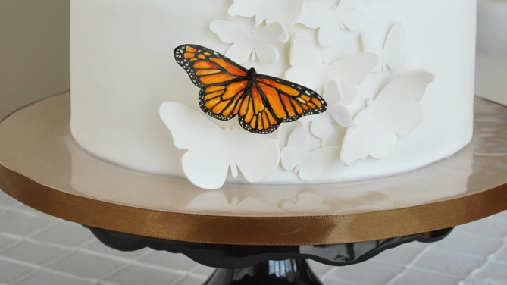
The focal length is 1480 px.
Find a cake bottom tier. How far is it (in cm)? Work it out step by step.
Position in the image: (185, 14)
Edge pixels: (73, 64), (471, 67)
Span in pixels = sqrt((471 - 73)^2 + (67 - 64)^2) = 398 px
Physical span: about 29.8 cm
Depth = focal length * physical span / span in pixels = 1480 * 29.8 / 398 = 110.8 cm
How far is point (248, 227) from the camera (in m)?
0.981
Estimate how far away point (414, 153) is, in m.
1.101
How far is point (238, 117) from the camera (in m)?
1.034
